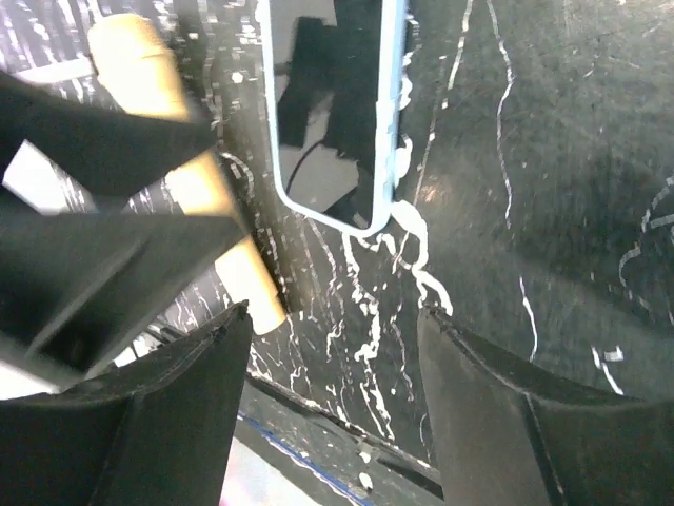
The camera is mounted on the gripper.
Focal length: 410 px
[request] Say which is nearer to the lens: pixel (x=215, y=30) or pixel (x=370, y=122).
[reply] pixel (x=370, y=122)
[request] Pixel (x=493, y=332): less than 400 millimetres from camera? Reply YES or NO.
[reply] YES
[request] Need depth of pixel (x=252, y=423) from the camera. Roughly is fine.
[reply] 480 millimetres
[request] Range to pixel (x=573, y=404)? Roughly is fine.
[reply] 63 millimetres
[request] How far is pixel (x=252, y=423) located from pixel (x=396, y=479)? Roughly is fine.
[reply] 223 millimetres
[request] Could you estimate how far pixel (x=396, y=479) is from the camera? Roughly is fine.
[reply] 312 millimetres
